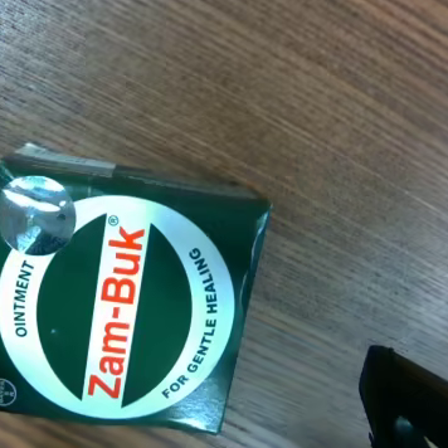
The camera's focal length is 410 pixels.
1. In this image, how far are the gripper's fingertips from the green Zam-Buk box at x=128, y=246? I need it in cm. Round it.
Roughly 3 centimetres.
